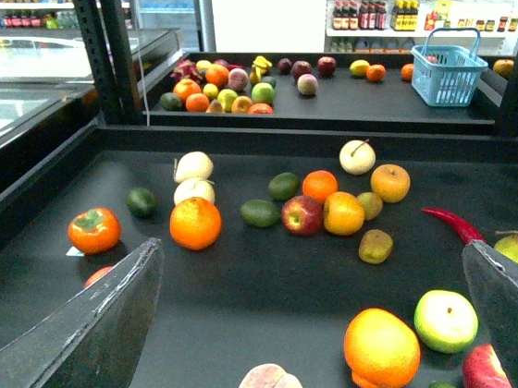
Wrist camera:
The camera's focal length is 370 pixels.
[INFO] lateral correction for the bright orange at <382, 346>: right
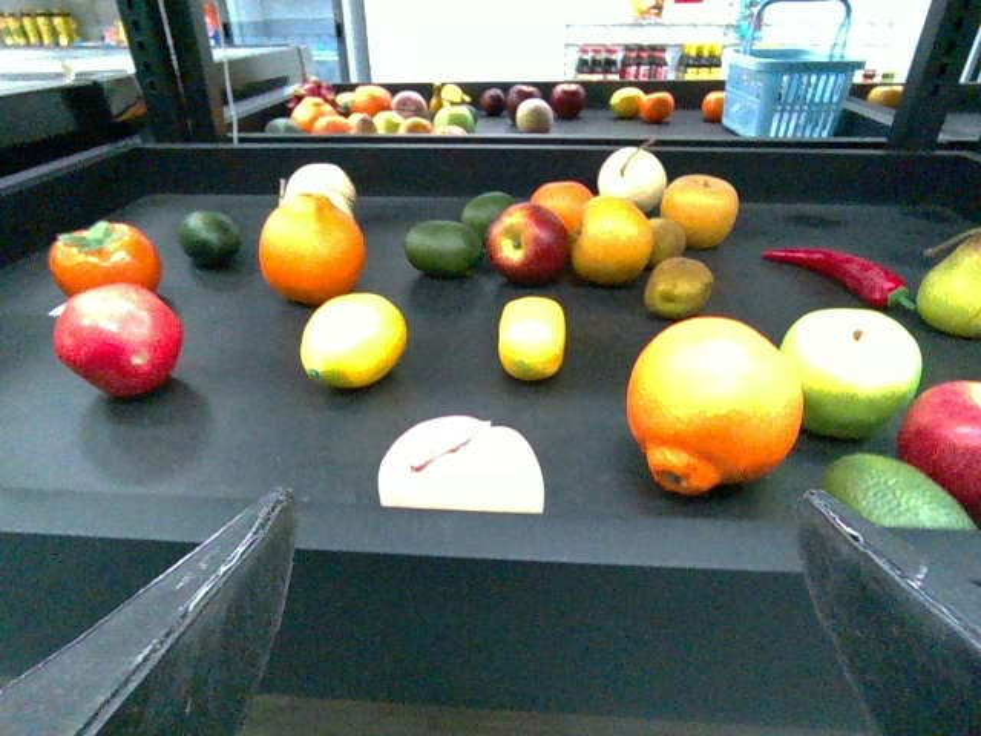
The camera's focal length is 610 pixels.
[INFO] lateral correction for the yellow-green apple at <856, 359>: right
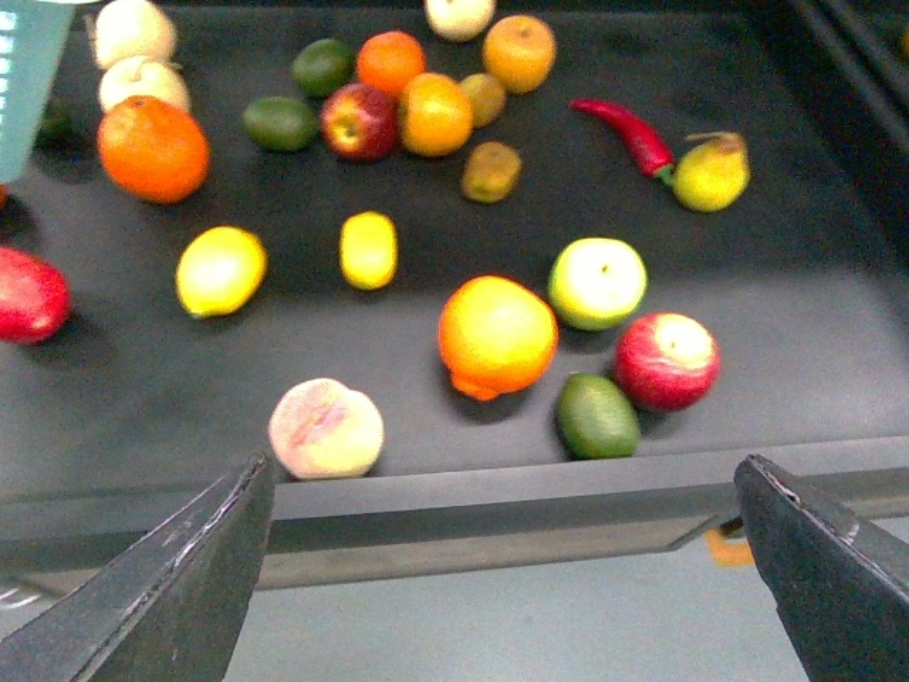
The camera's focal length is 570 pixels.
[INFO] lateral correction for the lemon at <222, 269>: left
